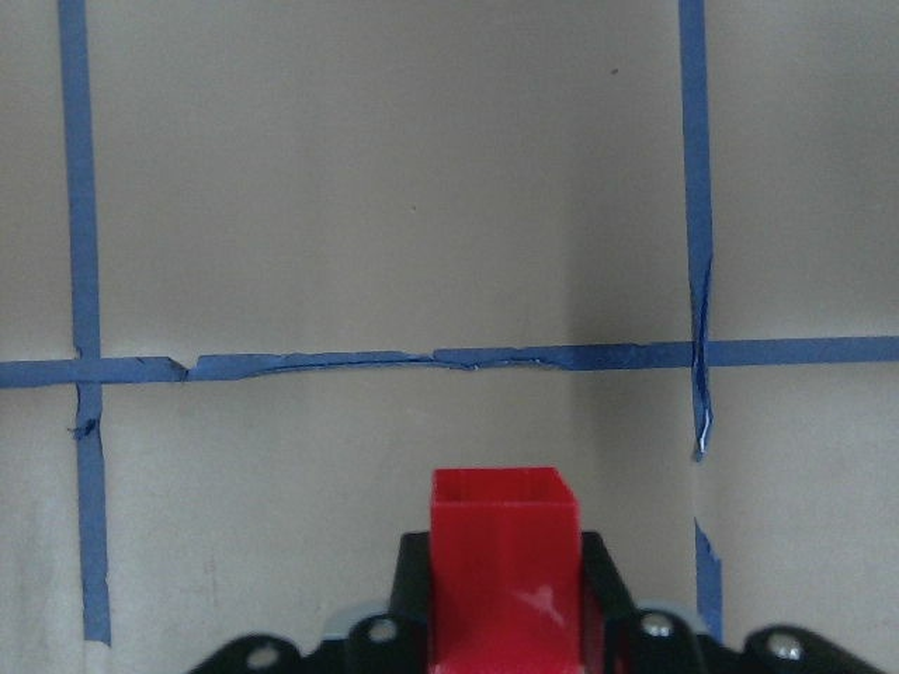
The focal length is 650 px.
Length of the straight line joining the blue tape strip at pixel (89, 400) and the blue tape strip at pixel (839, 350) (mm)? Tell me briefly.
Roughly 291 mm.

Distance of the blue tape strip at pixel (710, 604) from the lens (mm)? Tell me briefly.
Maybe 257 mm.

